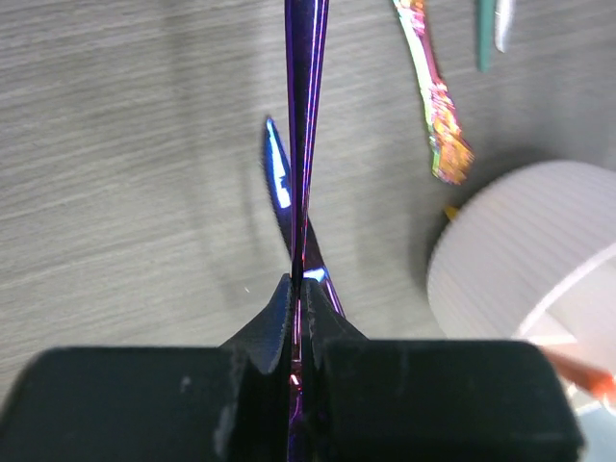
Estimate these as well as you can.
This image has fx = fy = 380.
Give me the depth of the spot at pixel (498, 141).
Roughly 232 mm.
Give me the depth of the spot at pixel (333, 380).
Roughly 34 mm.
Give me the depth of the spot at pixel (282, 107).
Roughly 189 mm.
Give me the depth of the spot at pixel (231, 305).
Roughly 247 mm.
